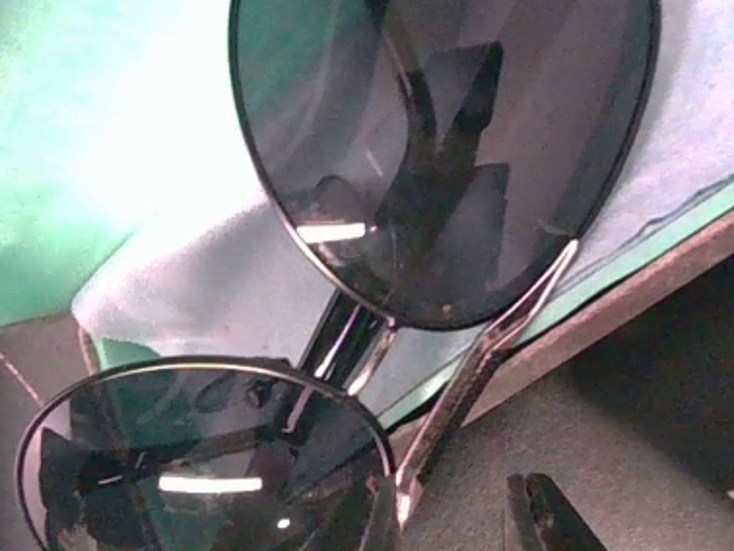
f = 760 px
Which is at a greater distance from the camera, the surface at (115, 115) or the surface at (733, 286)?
The surface at (115, 115).
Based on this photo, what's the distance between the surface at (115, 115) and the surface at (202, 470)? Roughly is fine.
64 millimeters.
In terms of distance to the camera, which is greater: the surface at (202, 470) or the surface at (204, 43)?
The surface at (204, 43).
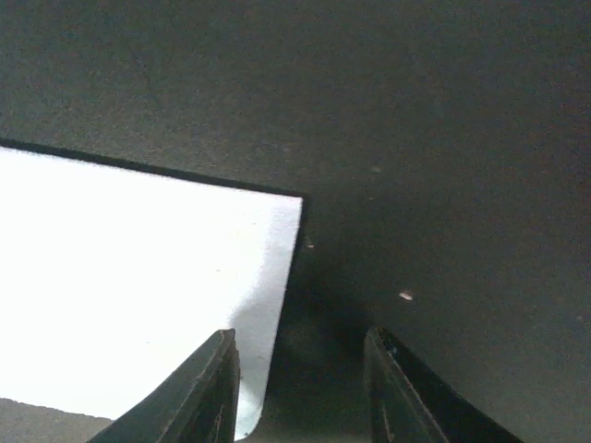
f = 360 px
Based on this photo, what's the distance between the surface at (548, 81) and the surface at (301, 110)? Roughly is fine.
63 millimeters.
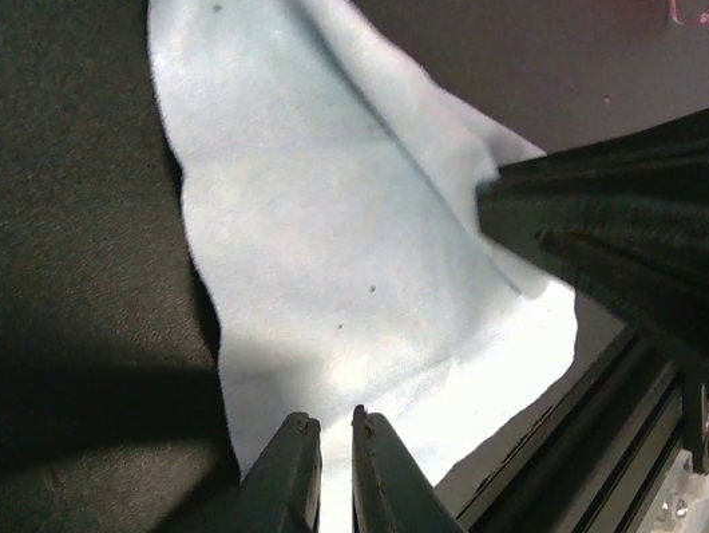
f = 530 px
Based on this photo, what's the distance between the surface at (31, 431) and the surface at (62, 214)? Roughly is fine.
29 millimeters.
